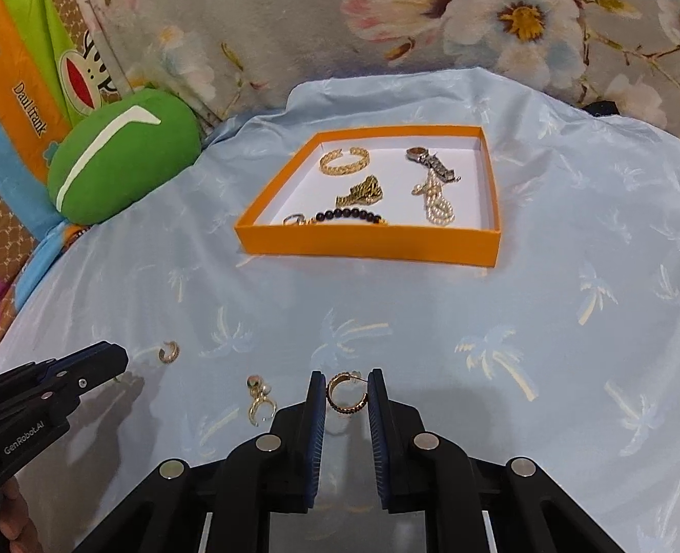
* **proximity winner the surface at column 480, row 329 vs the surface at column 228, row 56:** the surface at column 480, row 329
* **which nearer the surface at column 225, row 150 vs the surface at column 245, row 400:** the surface at column 245, row 400
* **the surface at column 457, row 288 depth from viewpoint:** 0.197 meters
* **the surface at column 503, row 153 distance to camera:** 0.307 meters
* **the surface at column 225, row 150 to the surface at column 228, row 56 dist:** 0.190 meters
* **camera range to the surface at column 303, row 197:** 0.324 meters
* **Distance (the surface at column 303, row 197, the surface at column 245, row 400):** 0.219 meters
